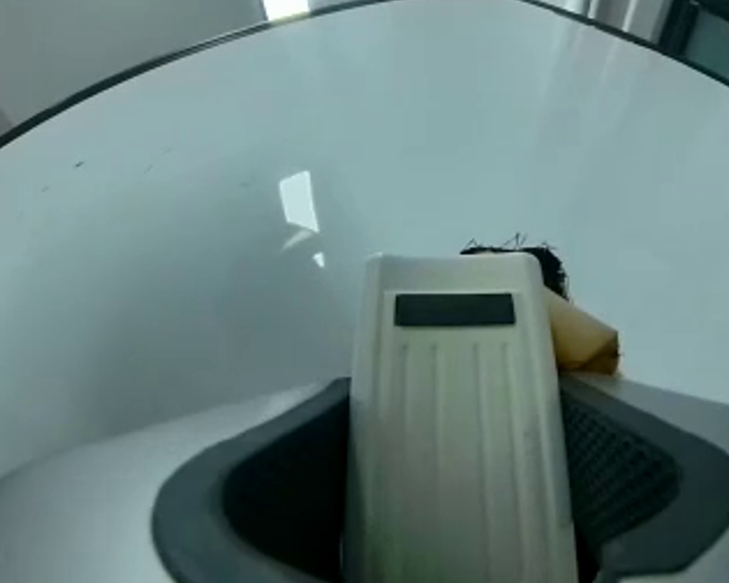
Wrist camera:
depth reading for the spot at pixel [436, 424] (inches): 3.2
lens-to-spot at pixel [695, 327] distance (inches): 4.2
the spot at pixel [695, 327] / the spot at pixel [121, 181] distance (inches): 12.1
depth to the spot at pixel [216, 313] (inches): 5.5
